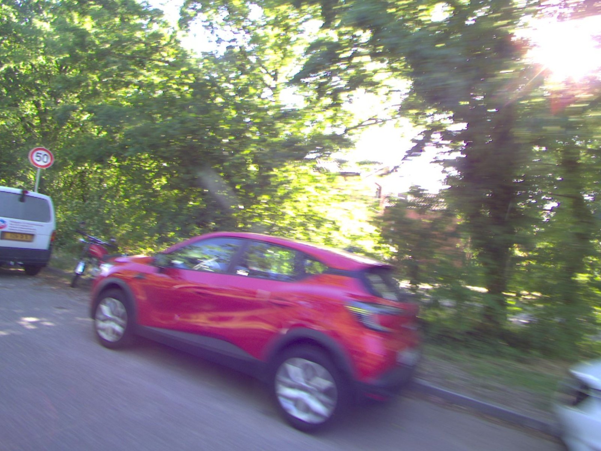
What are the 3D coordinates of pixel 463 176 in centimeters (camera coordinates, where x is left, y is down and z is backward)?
(-315, -91, -719)

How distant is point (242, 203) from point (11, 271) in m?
5.59

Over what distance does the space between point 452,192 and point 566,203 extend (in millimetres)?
4685

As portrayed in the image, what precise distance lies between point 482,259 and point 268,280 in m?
5.05

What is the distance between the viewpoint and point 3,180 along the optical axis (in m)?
14.1

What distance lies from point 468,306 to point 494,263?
1484mm

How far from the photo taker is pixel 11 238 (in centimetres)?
747

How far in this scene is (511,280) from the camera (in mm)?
8444

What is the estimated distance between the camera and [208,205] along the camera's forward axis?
824 cm

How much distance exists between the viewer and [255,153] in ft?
28.6

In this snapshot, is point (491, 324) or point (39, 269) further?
point (39, 269)

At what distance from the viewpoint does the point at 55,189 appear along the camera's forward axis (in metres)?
15.3

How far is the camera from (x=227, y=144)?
7721 mm

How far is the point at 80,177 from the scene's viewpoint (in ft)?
50.0

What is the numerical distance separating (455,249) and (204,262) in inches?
163

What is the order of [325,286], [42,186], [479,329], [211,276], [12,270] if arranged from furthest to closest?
[42,186] → [12,270] → [479,329] → [211,276] → [325,286]

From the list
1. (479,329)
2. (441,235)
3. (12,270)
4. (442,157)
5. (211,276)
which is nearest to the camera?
(211,276)

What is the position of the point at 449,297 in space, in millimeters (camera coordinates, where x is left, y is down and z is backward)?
(-2432, 1129, -6006)

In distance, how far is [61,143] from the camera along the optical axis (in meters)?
14.0

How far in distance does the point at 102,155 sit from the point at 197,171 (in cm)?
414

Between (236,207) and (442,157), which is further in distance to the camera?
(236,207)

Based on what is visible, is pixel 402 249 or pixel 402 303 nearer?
pixel 402 303

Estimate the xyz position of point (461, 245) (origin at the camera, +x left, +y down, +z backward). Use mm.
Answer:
(-2726, 333, -6254)
